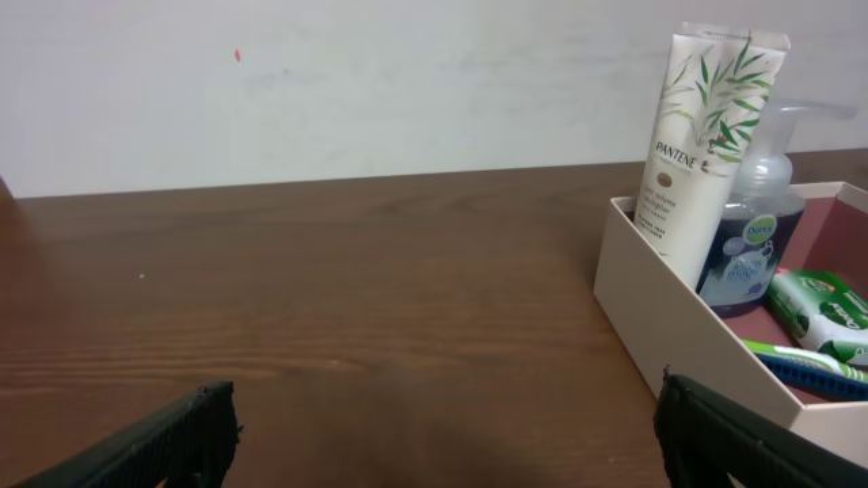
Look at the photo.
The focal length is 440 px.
camera image wise should i go up or down to be aiming at the Pantene tube at <724, 60>
=> up
does the gripper need to shift right to line up with the green packet
=> yes
Please say distance from gripper finger tip until the box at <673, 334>.
=> about 21.3 centimeters
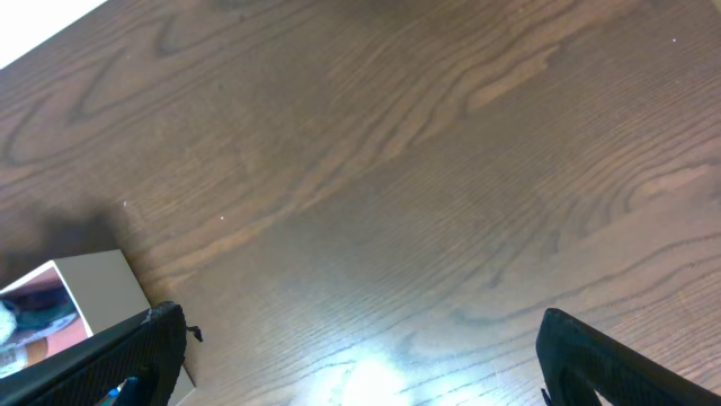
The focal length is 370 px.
does the gripper need to shift right to line up with the box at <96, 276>
=> no
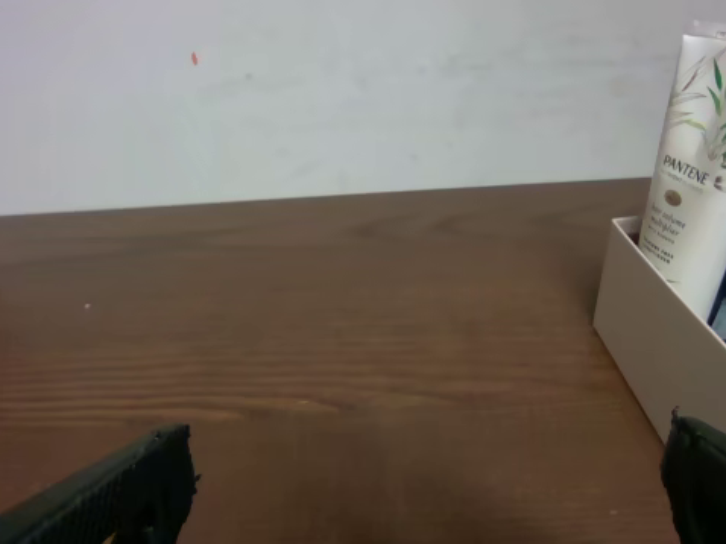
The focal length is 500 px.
does the gripper need to shift right to line up with the box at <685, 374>
=> yes
